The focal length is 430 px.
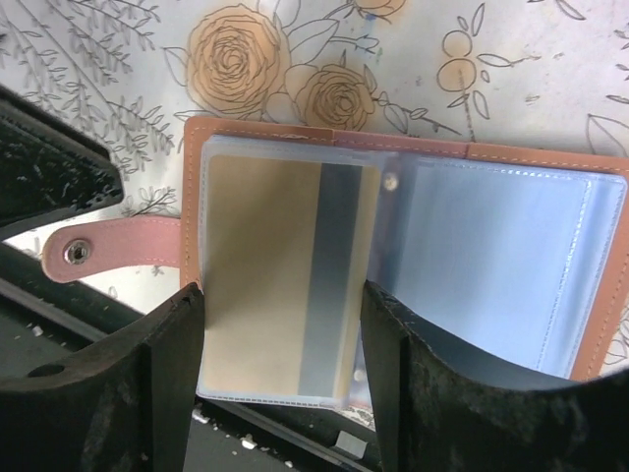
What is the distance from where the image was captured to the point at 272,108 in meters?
0.160

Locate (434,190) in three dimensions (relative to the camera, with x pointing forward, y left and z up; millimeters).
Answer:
(145, -40, 15)

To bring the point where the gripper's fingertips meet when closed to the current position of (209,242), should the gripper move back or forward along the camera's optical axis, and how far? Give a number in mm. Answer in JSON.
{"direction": "back", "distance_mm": 18}

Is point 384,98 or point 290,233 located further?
point 384,98

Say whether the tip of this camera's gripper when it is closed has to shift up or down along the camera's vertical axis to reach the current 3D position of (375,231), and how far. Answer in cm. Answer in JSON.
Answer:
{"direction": "up", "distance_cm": 2.2}

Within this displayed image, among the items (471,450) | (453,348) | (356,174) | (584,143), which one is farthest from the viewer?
(584,143)

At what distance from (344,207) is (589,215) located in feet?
0.271

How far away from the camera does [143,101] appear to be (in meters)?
0.165

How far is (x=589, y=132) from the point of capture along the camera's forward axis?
14.9 cm

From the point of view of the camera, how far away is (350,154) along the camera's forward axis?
0.424 ft

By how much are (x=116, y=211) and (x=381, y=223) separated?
11.1cm

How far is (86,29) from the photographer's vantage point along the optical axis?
6.38 inches

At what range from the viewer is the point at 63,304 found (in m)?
0.191

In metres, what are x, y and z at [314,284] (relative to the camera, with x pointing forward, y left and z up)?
(0.139, 0.000, -0.016)

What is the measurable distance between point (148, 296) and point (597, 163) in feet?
0.584

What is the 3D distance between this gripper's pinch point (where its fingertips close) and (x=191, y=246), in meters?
0.046

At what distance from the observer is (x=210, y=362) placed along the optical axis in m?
0.144

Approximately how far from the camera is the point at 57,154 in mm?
112

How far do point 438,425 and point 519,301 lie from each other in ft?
0.307

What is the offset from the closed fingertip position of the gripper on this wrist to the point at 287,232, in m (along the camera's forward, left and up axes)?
(-0.016, -0.003, 0.021)

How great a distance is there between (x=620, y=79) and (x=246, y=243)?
0.133m

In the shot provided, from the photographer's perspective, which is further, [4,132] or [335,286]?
[335,286]

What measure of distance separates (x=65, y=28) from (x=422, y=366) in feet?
0.593

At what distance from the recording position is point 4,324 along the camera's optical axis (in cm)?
19.5

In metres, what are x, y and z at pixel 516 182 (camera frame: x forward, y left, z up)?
(0.144, -0.066, 0.018)

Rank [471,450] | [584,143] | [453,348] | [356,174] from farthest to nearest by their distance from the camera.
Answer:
[584,143], [356,174], [453,348], [471,450]
